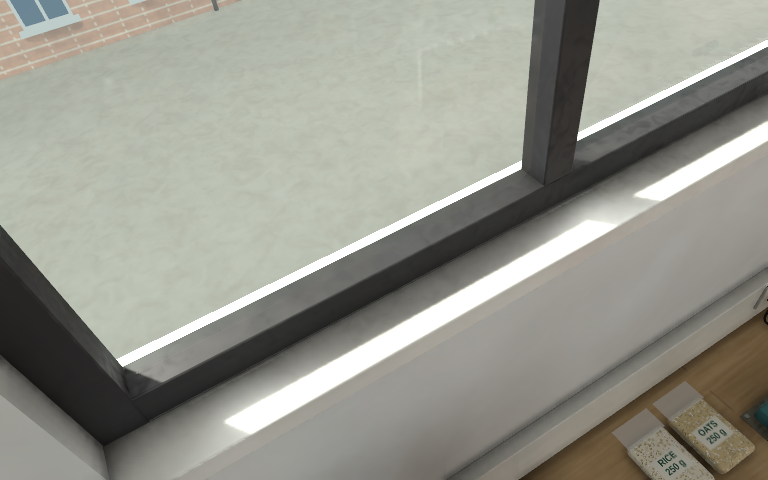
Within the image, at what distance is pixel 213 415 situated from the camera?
2.068 ft

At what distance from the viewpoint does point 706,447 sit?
1230mm

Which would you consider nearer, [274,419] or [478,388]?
[274,419]

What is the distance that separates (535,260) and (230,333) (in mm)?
402

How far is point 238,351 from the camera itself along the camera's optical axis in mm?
641

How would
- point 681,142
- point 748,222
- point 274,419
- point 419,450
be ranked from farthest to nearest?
point 748,222, point 419,450, point 681,142, point 274,419

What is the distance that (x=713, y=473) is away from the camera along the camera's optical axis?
1215 millimetres

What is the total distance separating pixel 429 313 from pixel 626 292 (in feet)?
1.647

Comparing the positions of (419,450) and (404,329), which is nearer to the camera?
(404,329)

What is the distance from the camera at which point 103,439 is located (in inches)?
24.07

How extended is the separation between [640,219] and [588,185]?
87mm

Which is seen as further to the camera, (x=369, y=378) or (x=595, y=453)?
(x=595, y=453)

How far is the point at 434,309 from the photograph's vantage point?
2.290ft

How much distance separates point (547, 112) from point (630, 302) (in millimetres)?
532

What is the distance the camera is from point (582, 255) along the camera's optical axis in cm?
75.6

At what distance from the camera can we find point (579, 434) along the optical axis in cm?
128.5

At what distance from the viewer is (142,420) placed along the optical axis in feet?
2.051

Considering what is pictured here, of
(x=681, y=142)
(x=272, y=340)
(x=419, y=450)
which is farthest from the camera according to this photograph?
(x=419, y=450)

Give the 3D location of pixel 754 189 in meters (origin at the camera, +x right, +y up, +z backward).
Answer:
(0.695, 0.095, -1.031)

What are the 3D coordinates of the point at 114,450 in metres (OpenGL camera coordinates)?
(-0.301, -0.235, -0.614)

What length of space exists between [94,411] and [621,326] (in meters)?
0.943

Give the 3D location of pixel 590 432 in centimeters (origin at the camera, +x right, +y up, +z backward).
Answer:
(49.2, -45.9, -130.9)

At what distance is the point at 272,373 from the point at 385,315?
15.6 centimetres
